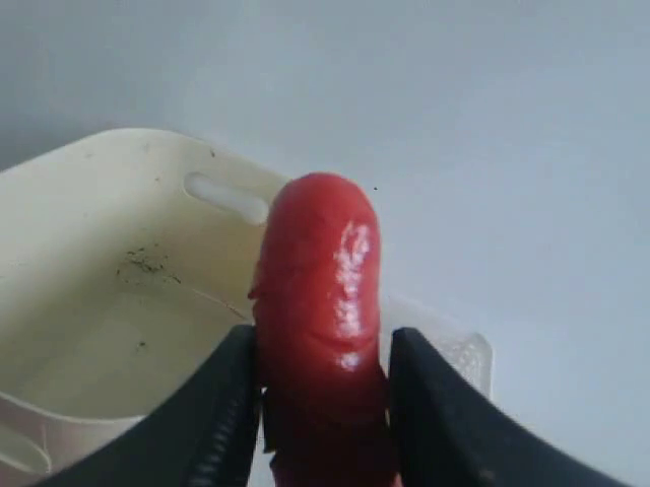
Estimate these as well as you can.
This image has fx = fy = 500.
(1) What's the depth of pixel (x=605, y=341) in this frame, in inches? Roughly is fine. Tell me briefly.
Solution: 14 inches, roughly.
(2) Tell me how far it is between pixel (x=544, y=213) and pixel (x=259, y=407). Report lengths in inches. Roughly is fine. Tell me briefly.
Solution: 11 inches or so.
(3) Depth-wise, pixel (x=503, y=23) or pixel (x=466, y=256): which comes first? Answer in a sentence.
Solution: Pixel (x=503, y=23) is in front.
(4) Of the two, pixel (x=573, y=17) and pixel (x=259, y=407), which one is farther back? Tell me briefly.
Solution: Pixel (x=573, y=17).
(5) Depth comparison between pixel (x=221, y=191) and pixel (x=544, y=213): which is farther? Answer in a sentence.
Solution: I'd go with pixel (x=221, y=191).
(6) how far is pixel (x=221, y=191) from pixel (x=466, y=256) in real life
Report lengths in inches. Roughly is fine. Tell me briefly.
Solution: About 8 inches.
